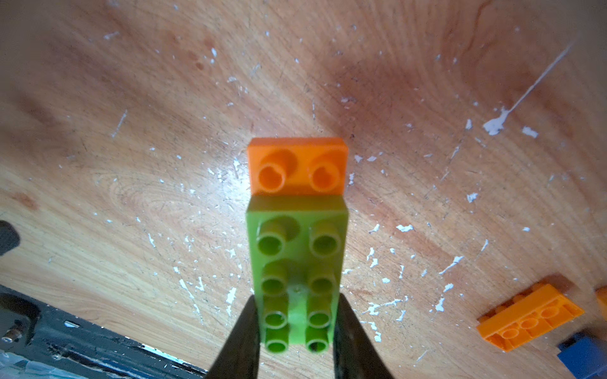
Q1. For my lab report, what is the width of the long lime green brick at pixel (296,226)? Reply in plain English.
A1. Close to 1.3 inches.

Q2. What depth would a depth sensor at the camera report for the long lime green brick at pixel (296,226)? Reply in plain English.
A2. 2.7 inches, roughly.

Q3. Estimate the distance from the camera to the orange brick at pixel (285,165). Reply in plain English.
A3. About 2.8 inches from the camera.

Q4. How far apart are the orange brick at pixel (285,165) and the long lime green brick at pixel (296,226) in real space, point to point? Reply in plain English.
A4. That's roughly 0.8 inches.

